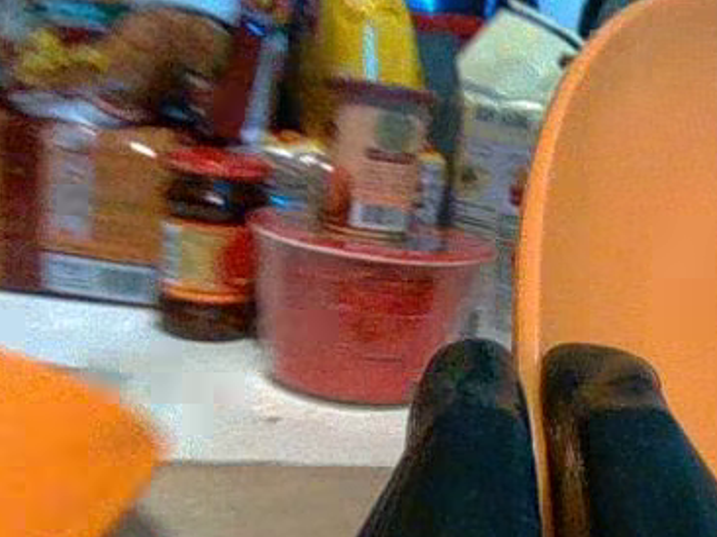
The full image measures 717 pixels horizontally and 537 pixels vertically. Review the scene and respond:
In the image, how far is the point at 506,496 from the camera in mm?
65

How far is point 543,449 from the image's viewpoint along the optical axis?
3.40 inches

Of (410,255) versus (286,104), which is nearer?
(410,255)

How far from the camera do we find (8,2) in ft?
1.633

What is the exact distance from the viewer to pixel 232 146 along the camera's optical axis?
1.678 feet

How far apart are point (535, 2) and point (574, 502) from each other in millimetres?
606

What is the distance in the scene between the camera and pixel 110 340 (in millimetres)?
464

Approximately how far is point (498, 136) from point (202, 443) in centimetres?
25.8

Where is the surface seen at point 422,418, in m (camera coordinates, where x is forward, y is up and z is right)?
(0.080, -0.015, 0.007)

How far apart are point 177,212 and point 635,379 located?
0.412 metres

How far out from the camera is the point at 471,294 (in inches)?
16.39

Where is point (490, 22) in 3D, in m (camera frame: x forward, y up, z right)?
(0.530, 0.165, 0.090)

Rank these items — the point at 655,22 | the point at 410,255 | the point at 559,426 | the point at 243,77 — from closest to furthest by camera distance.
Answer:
1. the point at 559,426
2. the point at 655,22
3. the point at 410,255
4. the point at 243,77

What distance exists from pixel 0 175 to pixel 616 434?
495 mm

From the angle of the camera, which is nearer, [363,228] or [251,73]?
[363,228]

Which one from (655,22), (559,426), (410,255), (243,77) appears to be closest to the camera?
(559,426)

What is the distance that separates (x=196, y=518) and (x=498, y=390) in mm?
233

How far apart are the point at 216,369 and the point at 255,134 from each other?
0.157 meters

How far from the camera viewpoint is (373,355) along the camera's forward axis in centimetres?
39.9

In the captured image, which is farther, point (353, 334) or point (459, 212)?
point (459, 212)

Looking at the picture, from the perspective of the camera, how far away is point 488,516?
6.3 cm

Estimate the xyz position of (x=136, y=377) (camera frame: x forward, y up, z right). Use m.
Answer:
(0.414, -0.055, -0.110)

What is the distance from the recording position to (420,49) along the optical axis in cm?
55.4
